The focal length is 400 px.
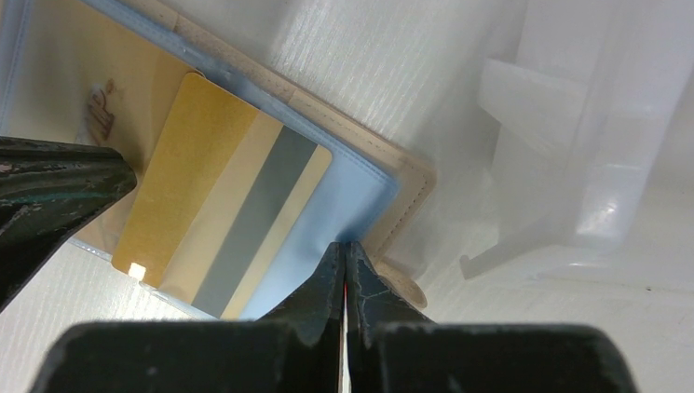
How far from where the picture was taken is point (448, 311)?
164mm

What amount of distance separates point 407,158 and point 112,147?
0.106m

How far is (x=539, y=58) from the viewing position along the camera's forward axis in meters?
0.124

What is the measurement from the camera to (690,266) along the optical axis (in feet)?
0.481

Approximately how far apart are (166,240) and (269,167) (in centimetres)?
5.2

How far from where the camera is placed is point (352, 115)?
13.8 centimetres

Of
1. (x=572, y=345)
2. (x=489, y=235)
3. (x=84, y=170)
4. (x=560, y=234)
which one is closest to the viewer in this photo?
(x=572, y=345)

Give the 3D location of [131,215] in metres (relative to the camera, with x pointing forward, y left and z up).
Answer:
(0.152, 0.081, -0.007)

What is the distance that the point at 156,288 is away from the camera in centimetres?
16.3

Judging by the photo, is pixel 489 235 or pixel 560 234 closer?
pixel 560 234

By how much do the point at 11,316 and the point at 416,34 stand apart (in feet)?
0.712

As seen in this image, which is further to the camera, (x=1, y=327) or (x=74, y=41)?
(x=1, y=327)

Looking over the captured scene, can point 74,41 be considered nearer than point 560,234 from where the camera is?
No

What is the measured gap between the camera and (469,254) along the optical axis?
153 millimetres

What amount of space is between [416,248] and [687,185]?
9.5cm

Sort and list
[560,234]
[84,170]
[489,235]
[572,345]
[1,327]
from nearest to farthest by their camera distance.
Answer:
[572,345] < [560,234] < [84,170] < [489,235] < [1,327]

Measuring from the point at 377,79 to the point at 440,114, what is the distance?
0.078ft

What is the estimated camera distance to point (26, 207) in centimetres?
10.6

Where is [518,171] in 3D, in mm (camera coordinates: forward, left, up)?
(130, -56, 8)

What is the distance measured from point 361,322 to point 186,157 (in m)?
0.096

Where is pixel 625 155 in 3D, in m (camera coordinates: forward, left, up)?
(0.058, -0.041, 0.006)

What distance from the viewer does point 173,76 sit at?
0.134 meters

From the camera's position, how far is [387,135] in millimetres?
140
